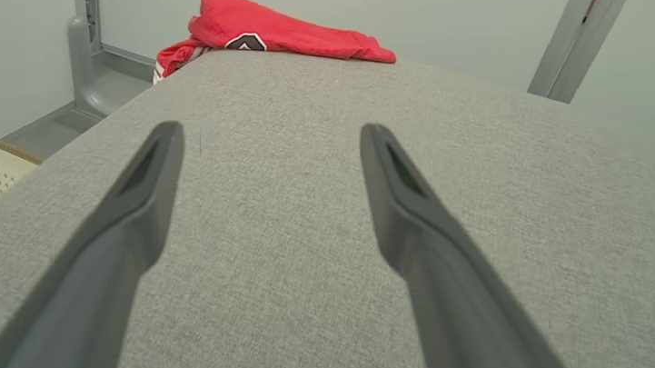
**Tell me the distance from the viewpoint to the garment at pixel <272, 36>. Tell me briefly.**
Looks like 0.491 m.

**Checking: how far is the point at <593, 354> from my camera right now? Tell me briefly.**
The point at <593, 354> sits about 0.259 m away.

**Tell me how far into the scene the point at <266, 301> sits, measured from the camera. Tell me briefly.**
The depth is 0.243 m.

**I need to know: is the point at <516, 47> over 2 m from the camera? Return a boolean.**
false

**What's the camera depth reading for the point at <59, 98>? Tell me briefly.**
Estimated at 0.753 m.

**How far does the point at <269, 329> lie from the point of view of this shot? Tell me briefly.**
I'd say 0.232 m.

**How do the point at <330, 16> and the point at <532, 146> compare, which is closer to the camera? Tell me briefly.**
The point at <532, 146>, it seems.

